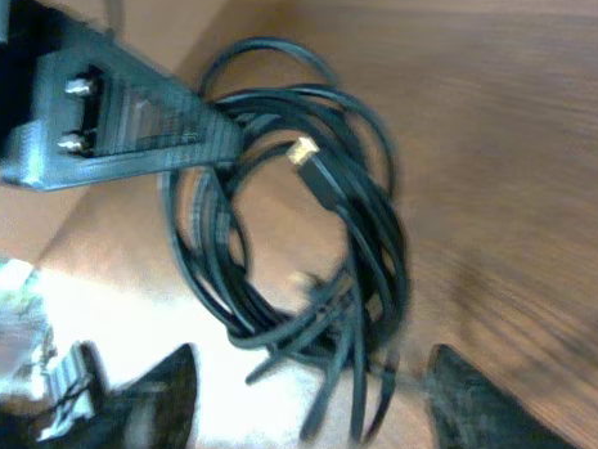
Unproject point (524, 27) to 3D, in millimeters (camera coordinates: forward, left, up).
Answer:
(377, -210, 183)

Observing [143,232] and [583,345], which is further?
[143,232]

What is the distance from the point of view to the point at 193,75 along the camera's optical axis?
2.625ft

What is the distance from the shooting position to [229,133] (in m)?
0.178

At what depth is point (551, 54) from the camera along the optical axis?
1.140 ft

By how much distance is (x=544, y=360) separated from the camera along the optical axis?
10.06 inches

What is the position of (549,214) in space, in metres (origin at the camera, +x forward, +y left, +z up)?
(0.292, -0.180, 0.007)

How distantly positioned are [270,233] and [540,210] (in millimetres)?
268

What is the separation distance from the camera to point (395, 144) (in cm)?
41.0

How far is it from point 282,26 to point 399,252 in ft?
1.956

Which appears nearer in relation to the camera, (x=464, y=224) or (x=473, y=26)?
(x=464, y=224)

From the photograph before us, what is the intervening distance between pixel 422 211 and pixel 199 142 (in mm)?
237

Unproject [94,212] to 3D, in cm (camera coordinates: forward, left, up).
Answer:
(79.2, 38.2, 2.2)

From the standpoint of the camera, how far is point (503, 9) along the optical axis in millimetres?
402

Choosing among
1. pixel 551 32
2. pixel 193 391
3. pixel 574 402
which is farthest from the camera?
pixel 551 32

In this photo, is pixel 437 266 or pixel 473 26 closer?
pixel 437 266

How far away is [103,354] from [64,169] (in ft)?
1.584

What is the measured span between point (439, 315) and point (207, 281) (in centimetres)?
18.7

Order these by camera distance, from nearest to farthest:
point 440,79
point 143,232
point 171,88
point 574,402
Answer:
point 171,88 → point 574,402 → point 440,79 → point 143,232

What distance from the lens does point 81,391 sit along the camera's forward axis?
51.0 centimetres

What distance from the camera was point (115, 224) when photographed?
715mm

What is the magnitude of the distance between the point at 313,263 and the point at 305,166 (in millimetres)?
243

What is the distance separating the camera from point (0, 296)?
255.8 cm
